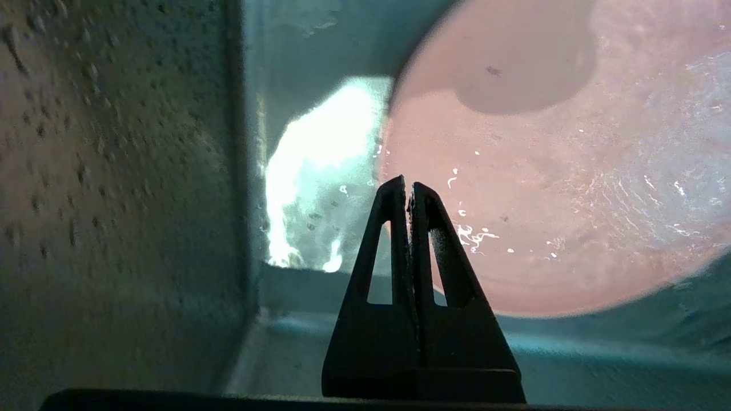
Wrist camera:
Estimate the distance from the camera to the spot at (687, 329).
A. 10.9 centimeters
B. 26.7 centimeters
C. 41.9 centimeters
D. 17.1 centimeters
B
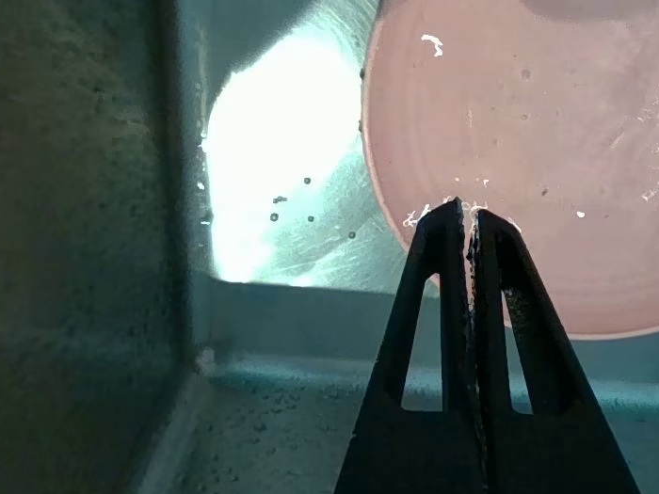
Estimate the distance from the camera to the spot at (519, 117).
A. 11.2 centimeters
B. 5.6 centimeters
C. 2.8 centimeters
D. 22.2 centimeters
D
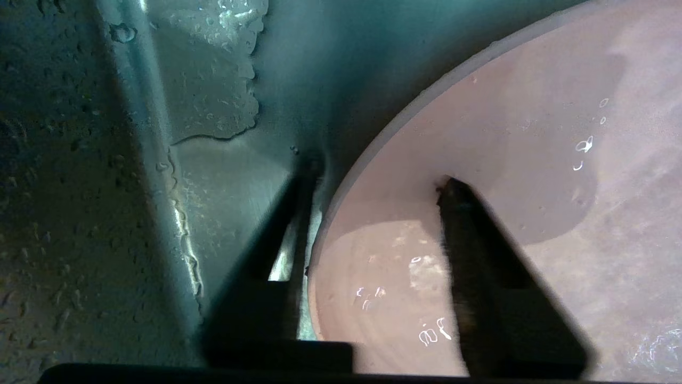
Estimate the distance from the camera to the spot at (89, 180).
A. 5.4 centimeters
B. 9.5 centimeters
B
